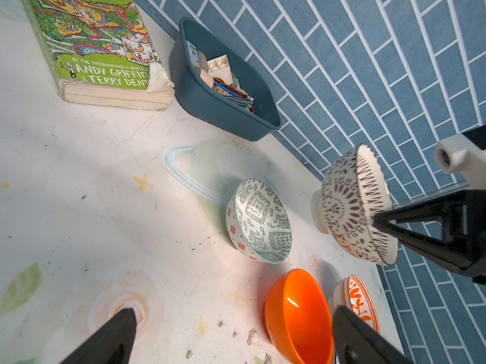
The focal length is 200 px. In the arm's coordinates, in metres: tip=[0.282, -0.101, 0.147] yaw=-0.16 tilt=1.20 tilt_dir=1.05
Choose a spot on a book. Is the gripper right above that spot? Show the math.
Book: at (104, 63)
Spot straight below the gripper: (126, 325)
Offset right in the image ~ -0.103 m
Offset up in the image ~ 0.241 m
Image right, in the arm's axes = (cos(yaw), sin(yaw)) = (cos(-0.16), sin(-0.16)) = (0.987, -0.159)
Image up, in the arm's axes = (-sin(yaw), cos(yaw)) = (0.159, 0.987)
Move = offset right * image right + offset up * image up = -0.103 * (0.987, -0.159) + 0.241 * (0.159, 0.987) = (-0.063, 0.254) m
Goal = tip + move = (0.282, -0.101) + (-0.063, 0.254) = (0.219, 0.153) m
Length of the move = sqrt((-0.063)**2 + 0.254**2) = 0.262 m
Lined up (within 0.02 m)? 0.262 >= 0.02, so no
